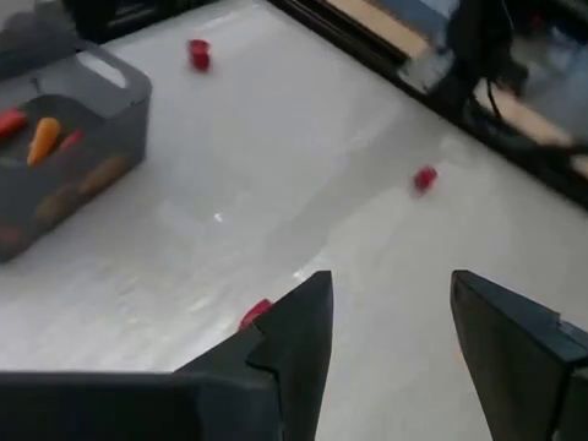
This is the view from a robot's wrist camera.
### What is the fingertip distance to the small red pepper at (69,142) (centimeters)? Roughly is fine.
29

